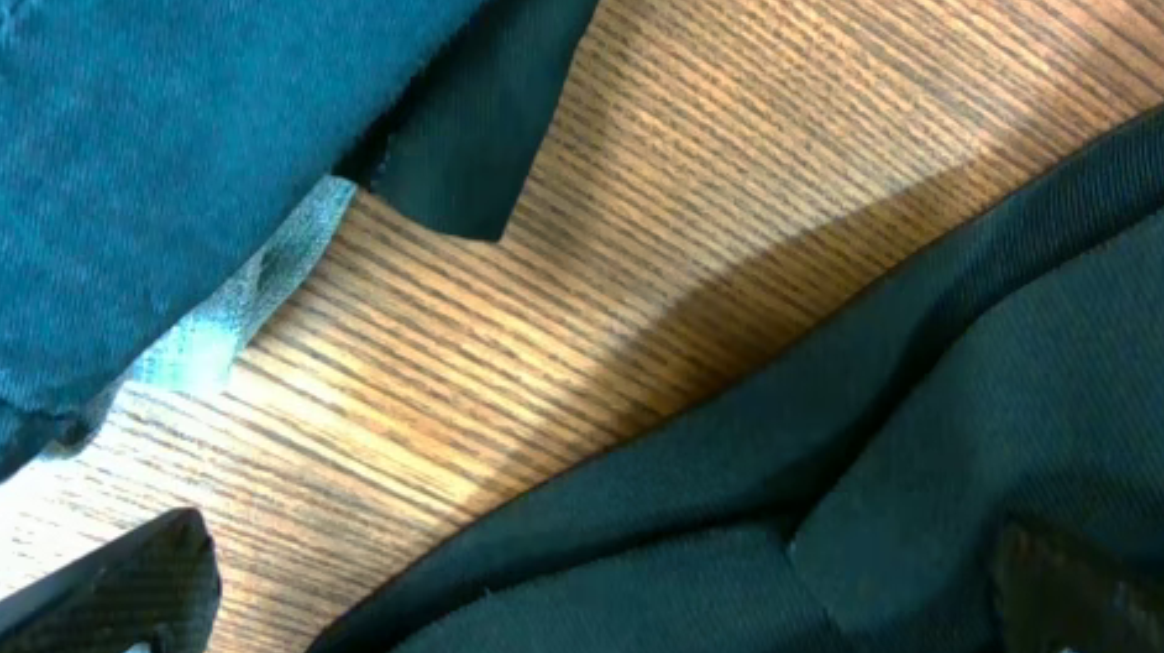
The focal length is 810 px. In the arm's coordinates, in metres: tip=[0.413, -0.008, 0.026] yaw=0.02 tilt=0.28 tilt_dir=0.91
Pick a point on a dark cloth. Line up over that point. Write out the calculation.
Dark cloth: at (1110, 372)
Where the gripper would land: (563, 420)
Error right in the image: about 0.087 m
Error up in the image: about 0.009 m
Image right, in the arm's axes = (cos(yaw), sin(yaw)) = (cos(0.02), sin(0.02)) = (1.000, 0.020)
Image up, in the arm's axes = (-sin(yaw), cos(yaw)) = (-0.020, 1.000)
Move = error right * image right + error up * image up = 0.087 * (1.000, 0.020) + 0.009 * (-0.020, 1.000) = (0.087, 0.011) m
New position = tip + move = (0.413, -0.008) + (0.087, 0.011) = (0.500, 0.003) m
Distance to move = sqrt(0.087^2 + 0.011^2) = 0.088 m
Lined up before the move (within 0.02 m)? 0.088 >= 0.02, so no
